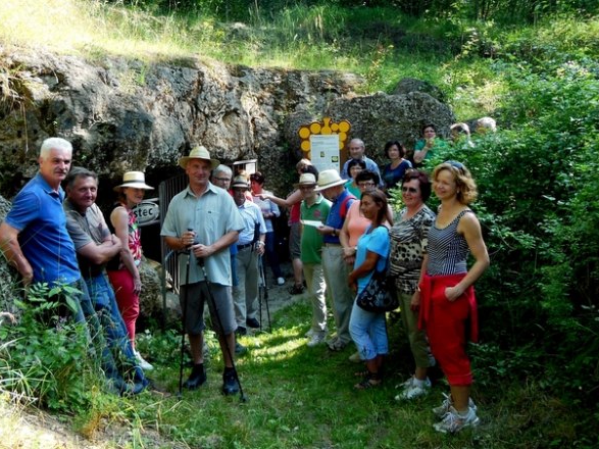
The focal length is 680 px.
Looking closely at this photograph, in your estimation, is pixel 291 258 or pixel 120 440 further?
pixel 291 258

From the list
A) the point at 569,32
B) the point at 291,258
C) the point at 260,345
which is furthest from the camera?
the point at 569,32

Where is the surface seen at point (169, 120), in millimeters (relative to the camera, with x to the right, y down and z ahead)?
(-1854, -1481, 9641)

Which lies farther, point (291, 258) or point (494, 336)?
point (291, 258)

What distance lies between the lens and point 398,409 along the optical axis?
5.75 m

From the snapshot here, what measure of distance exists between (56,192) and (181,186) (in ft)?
19.5

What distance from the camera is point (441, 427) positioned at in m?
5.14

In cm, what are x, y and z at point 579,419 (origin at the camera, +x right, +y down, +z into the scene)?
(192, 134, 465)

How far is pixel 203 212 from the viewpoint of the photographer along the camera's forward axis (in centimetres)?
604

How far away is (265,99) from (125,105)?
4.76 metres

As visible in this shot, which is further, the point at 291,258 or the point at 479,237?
the point at 291,258

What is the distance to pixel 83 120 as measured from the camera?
7.99m

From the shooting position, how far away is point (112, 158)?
27.4ft

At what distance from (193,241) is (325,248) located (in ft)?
6.38

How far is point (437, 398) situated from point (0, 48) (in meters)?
5.94

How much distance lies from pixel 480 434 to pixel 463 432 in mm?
123

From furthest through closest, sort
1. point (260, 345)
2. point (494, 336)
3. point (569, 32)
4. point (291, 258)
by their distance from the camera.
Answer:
point (569, 32) > point (291, 258) > point (260, 345) > point (494, 336)

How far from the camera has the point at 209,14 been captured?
16654 millimetres

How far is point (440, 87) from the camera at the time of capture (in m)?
15.4

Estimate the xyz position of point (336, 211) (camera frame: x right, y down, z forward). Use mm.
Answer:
(401, -139, 7383)

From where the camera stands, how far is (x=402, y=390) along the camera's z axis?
6.12 meters

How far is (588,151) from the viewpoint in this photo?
538cm

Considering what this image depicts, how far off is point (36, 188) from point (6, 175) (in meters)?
3.06
